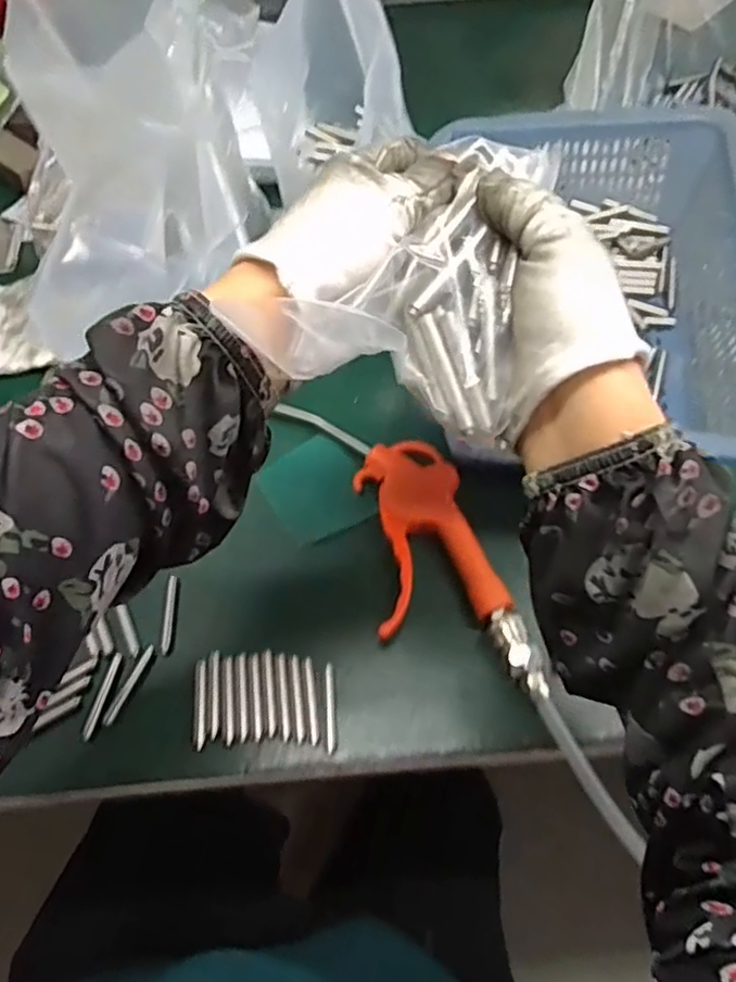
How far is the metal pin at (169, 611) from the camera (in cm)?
43.3
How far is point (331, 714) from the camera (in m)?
0.400
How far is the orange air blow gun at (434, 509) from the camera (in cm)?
43.7
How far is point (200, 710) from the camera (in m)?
0.400
